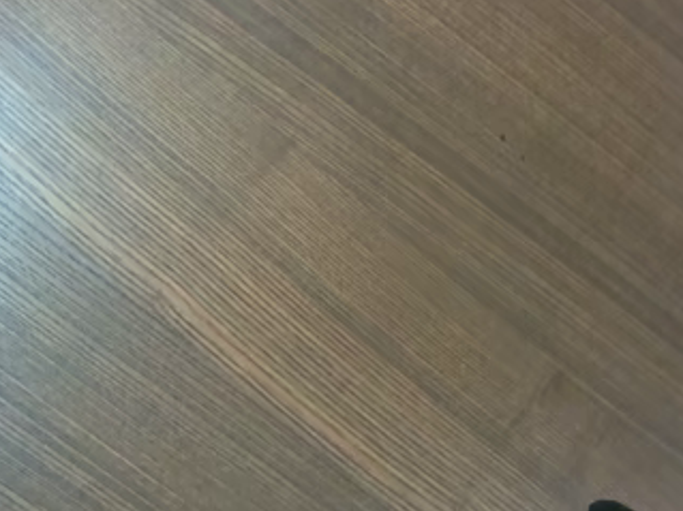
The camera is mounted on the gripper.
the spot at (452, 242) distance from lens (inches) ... 13.3
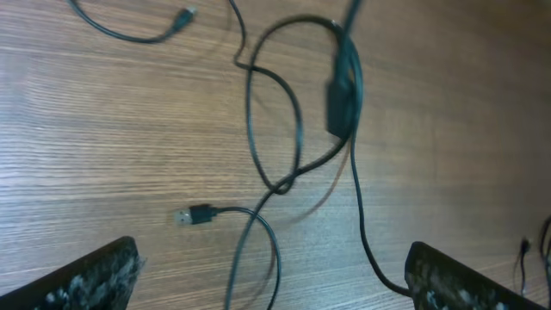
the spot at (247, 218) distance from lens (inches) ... 10.0
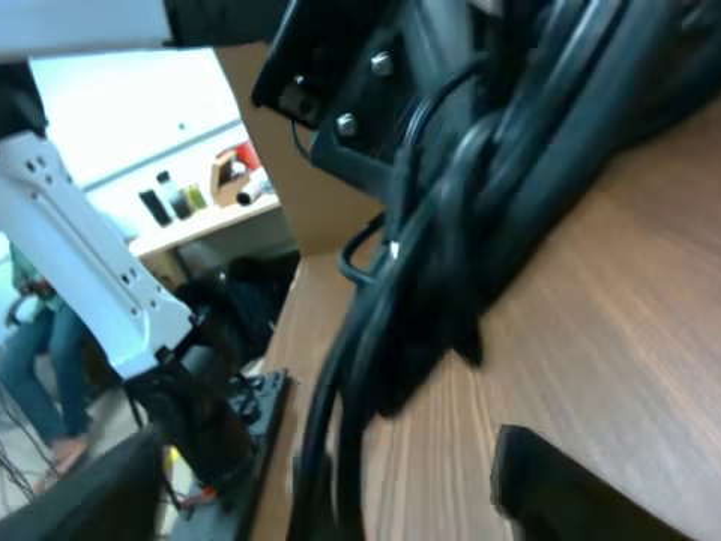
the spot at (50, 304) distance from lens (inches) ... 91.3
